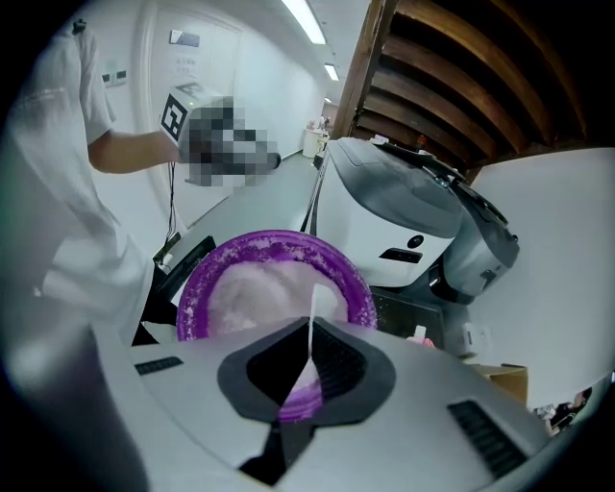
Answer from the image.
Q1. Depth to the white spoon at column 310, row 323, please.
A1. 10.3 cm

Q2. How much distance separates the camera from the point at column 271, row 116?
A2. 204.1 cm

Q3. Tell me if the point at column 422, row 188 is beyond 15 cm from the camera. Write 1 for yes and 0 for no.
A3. 1

